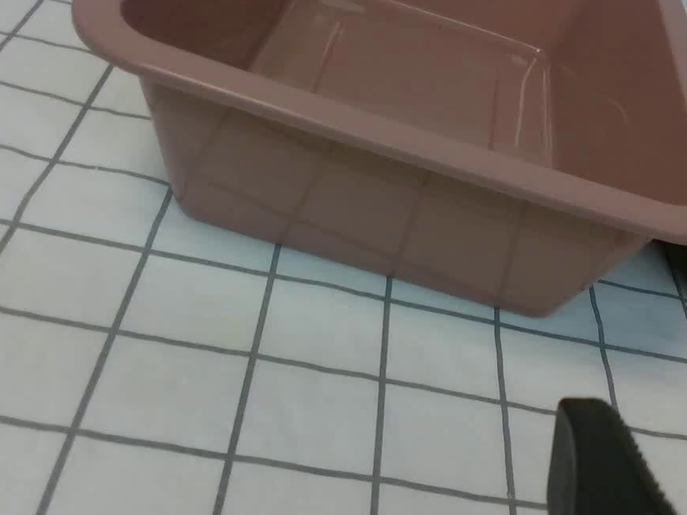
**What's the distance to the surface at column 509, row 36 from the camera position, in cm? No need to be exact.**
48 centimeters

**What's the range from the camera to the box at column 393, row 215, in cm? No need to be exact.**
26 centimeters

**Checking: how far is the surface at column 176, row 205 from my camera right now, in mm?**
307 millimeters

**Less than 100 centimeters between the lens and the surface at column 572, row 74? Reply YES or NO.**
YES

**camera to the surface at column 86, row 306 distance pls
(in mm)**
262 millimeters

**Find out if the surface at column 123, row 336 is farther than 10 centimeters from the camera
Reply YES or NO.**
YES

